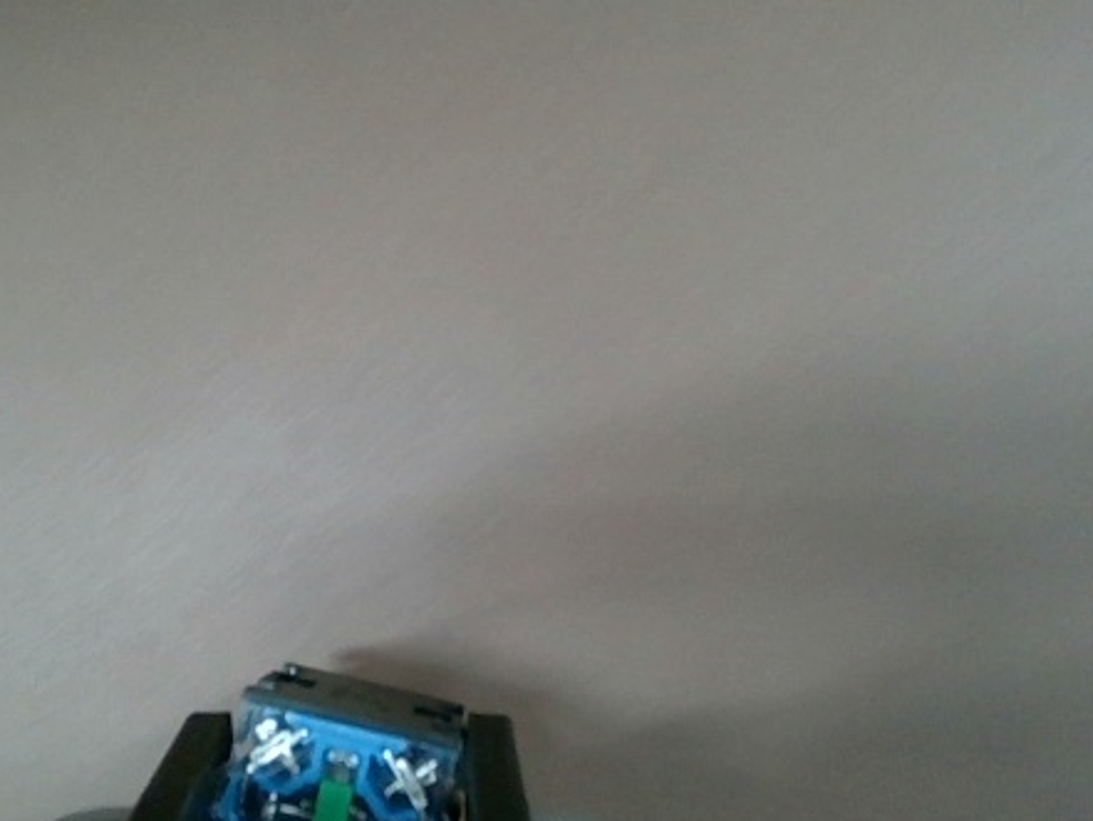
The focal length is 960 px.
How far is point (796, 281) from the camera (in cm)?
17.6
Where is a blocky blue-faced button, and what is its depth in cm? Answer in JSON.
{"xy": [340, 797], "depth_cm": 13.9}
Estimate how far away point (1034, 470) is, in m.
0.168
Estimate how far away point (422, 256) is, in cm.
18.7
